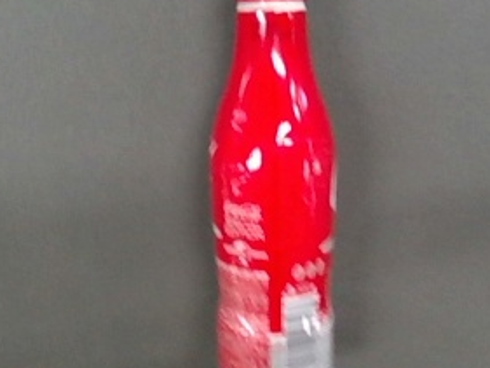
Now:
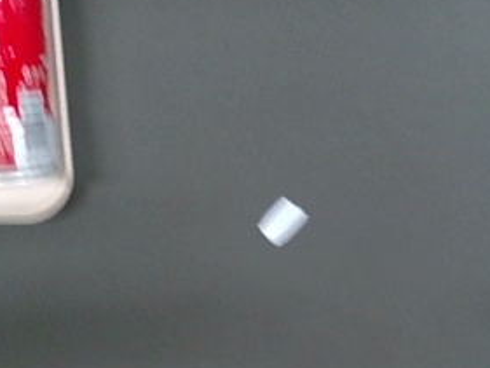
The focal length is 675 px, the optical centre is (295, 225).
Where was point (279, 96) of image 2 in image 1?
[187, 41]
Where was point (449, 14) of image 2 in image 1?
out of view
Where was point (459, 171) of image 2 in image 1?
[480, 71]
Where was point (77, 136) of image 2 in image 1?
out of view
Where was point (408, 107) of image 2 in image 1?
out of view
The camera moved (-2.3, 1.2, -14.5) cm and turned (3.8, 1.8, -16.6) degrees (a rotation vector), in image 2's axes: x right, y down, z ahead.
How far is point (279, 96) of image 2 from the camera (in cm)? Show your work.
Same point in image 1: (187, 41)
Lens distortion: small
Without the rotation = (187, 41) rotated by (-3.8, -1.8, 16.6) degrees = (218, 61)
Disparity in x = 218 - 279 = -61 px
Pixels from centre = 218 - 295 = -77 px
Depth = (focal length · move right - pixels from centre · move ahead) / disparity = (675 · (-2.3) - (-77) · (-14.5)) / (-61) = (-1552.5 - 1116.5) / (-61) = -2669 / (-61) = 43.8 cm
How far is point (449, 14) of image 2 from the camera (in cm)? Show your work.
Same point in image 1: out of view, so can't triangulate
Depth ≈ 42.5 cm
